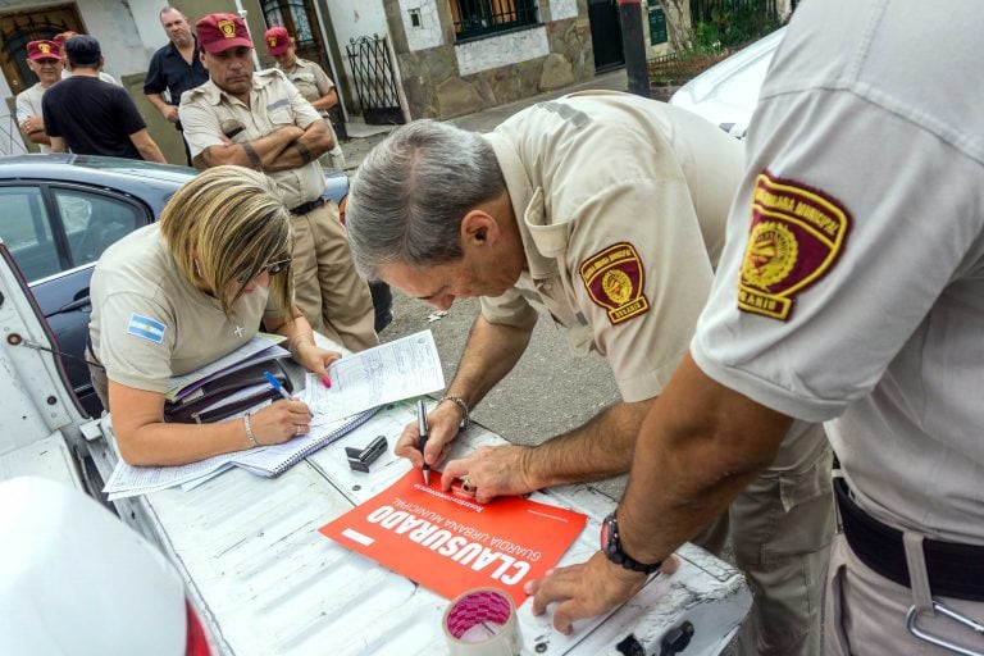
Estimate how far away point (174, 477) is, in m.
1.683
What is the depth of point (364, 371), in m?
1.920
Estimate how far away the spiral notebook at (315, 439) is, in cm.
168.0
